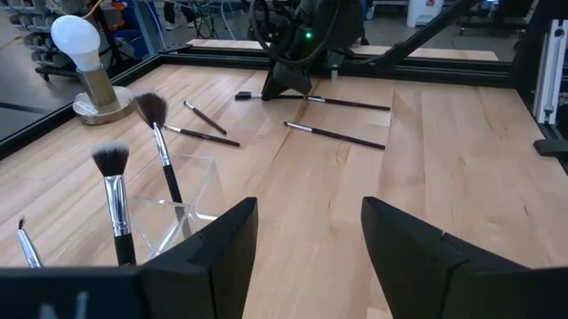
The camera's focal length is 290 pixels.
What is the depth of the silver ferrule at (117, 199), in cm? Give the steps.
Real size ~ 4.5 cm
Edges: (113, 176), (123, 235)
Size in the image = sqrt((123 - 113)**2 + (235 - 176)**2) = 60 px
Distance from the camera = focal length * real size / size in the image = 290 * 4.5 / 60 = 21.8 cm
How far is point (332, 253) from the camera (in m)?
0.26
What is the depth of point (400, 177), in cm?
33.4
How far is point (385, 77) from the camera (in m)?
0.54
